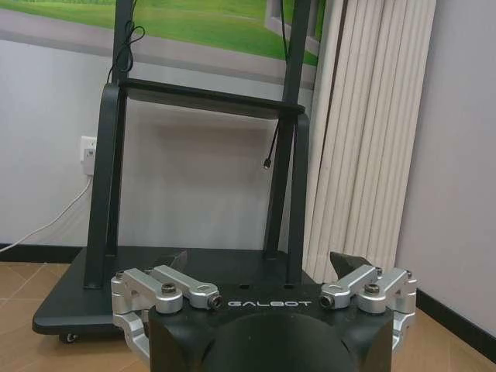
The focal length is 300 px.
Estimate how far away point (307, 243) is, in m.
1.027
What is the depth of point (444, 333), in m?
0.885
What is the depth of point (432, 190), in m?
1.003
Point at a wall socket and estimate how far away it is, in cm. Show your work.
Position in the image: (88, 142)
Endpoints: (85, 173), (89, 136)
Size in pixels = sqrt((89 - 85)^2 + (173 - 136)^2) = 37 px
True size: about 12.1 cm
Distance = focal length * true size / size in pixels = 300 * 12.1 / 37 = 98.1 cm
